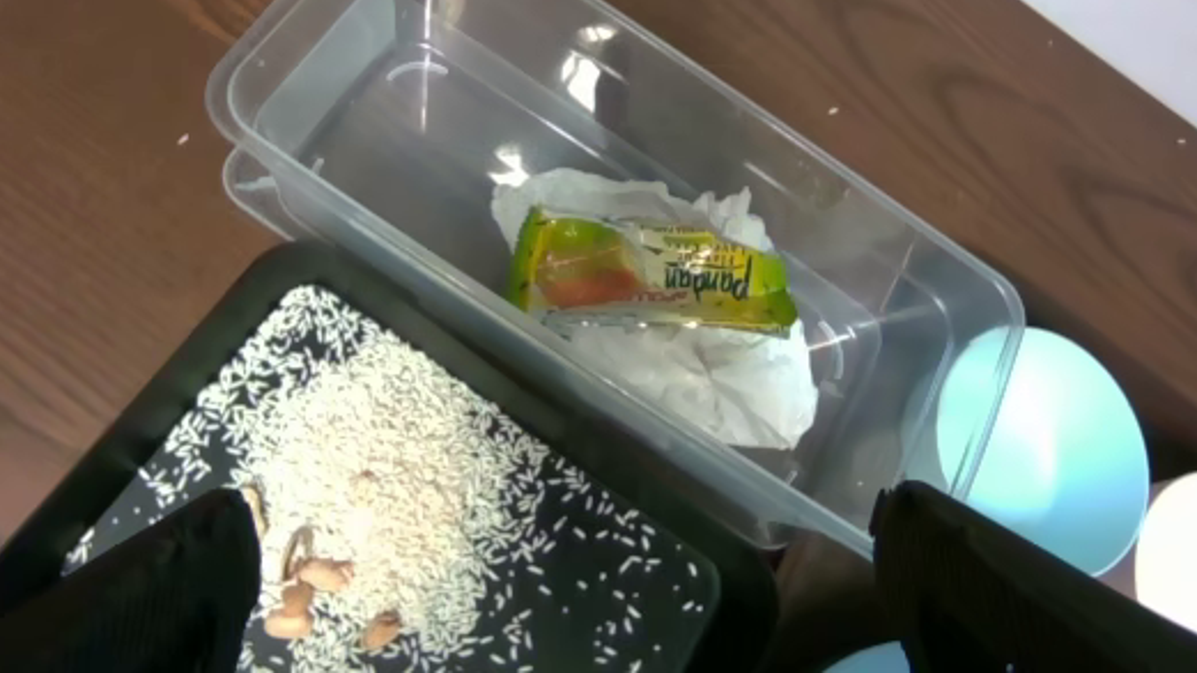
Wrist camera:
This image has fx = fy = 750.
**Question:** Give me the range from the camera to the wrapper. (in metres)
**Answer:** It's about 0.350 metres away.

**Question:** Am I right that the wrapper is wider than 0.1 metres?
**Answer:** No

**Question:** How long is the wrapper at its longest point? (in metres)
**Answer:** About 0.133 metres.

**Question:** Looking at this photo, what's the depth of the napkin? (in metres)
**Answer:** Approximately 0.360 metres.

